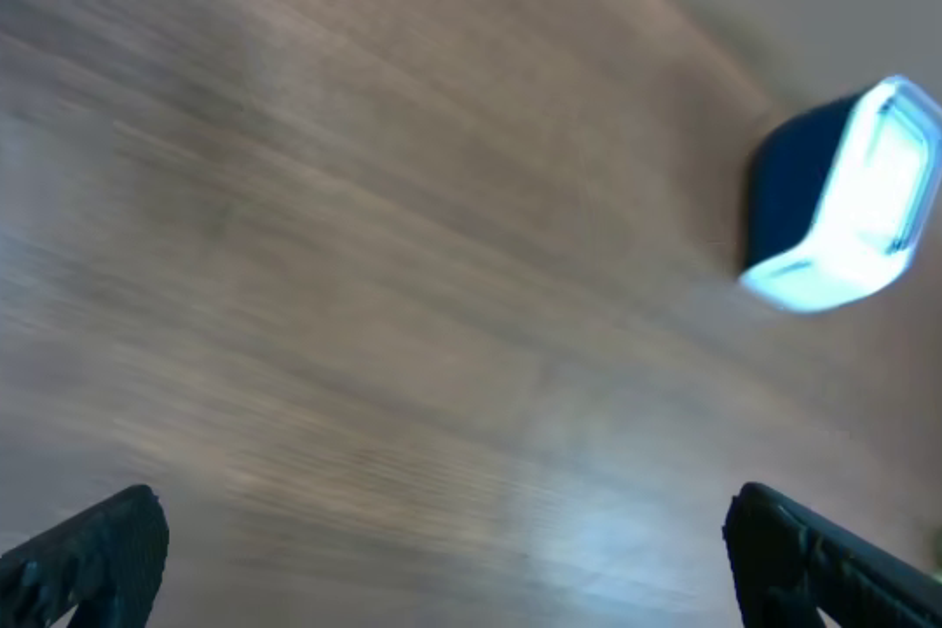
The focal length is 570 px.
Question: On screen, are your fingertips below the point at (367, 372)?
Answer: Yes.

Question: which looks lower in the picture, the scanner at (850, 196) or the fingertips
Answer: The fingertips are lower in the picture.

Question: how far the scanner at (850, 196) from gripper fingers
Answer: 13.9 in in a straight line.

